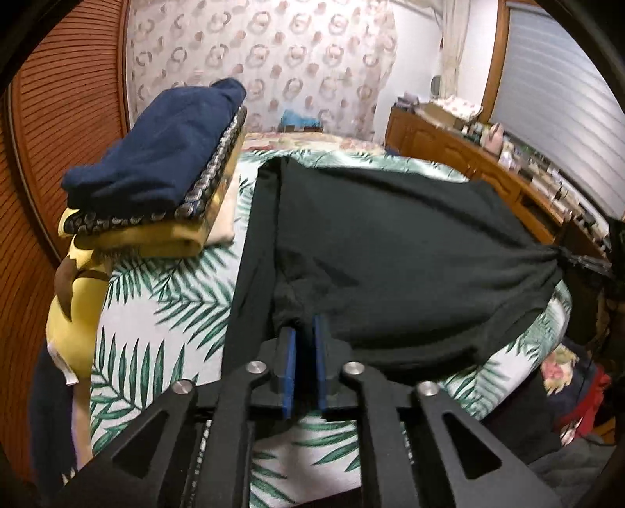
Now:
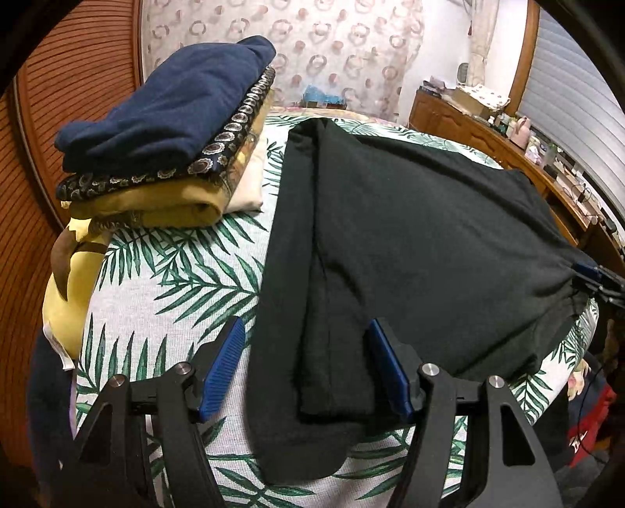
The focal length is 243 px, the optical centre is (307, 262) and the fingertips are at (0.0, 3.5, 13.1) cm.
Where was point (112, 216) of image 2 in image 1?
[114, 249]
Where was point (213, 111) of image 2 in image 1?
[192, 161]
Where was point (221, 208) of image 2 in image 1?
[202, 242]
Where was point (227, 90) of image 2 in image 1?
[202, 140]
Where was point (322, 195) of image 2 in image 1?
[282, 228]
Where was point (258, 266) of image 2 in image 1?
[231, 286]
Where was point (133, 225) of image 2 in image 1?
[132, 256]
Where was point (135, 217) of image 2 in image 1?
[133, 250]
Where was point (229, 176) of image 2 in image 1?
[207, 216]
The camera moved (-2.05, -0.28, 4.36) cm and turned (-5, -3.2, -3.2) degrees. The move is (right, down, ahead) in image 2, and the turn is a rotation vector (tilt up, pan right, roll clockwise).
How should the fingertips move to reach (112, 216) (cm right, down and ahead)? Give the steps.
In image 1: (114, 249)
Lens distortion: too large to triangulate
Depth by eye ≈ 13.8 cm
Right of the camera ≈ -14.9 cm
Down from the camera ≈ -3.5 cm
Offset = (right, down, depth) - fingertips = (-14.9, -3.5, 13.8) - (0.0, 3.5, 13.1) = (-14.9, -7.0, 0.7) cm
Between the fingers? no
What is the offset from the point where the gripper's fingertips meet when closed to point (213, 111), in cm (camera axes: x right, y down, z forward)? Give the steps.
In image 1: (192, 161)
Lens distortion: too large to triangulate
Depth by eye ≈ 14.2 cm
Right of the camera ≈ -6.8 cm
Down from the camera ≈ -11.1 cm
Offset = (right, down, depth) - fingertips = (-6.8, -11.1, 14.2) - (0.0, 3.5, 13.1) = (-6.8, -14.6, 1.1) cm
Between the fingers? no
